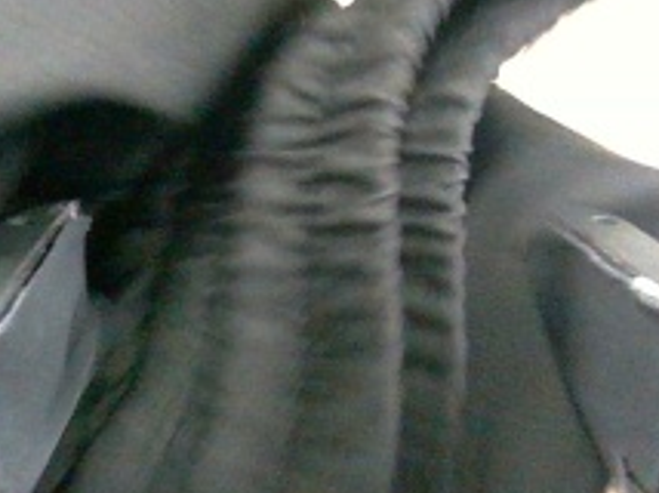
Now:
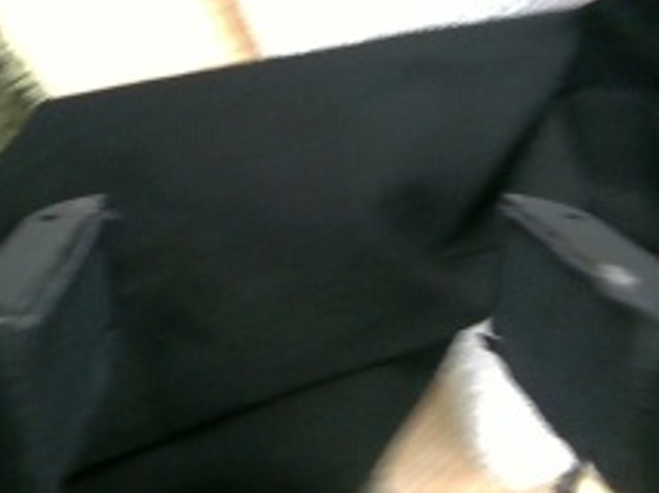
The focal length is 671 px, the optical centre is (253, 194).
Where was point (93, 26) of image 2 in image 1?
out of view
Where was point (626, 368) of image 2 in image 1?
on the gripper
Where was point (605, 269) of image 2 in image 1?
on the gripper
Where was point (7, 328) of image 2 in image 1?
on the gripper
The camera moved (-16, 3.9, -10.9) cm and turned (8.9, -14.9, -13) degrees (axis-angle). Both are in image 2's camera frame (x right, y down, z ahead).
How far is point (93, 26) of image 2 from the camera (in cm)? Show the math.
Same point in image 1: out of view, so can't triangulate
Depth by eye: about 31.8 cm
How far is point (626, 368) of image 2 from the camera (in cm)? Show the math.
Same point in image 1: it moves with the camera, so can't triangulate
Depth by eye: about 7.5 cm
